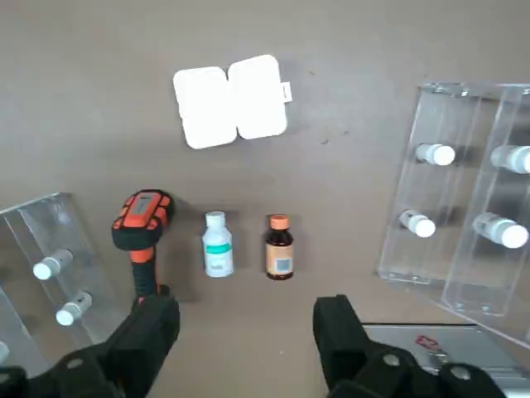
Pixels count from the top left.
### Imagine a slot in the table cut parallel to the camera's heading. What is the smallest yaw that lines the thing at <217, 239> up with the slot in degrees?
7

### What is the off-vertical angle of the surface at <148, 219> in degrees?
16

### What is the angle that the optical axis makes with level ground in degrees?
76

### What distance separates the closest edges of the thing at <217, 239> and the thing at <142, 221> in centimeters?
5.1

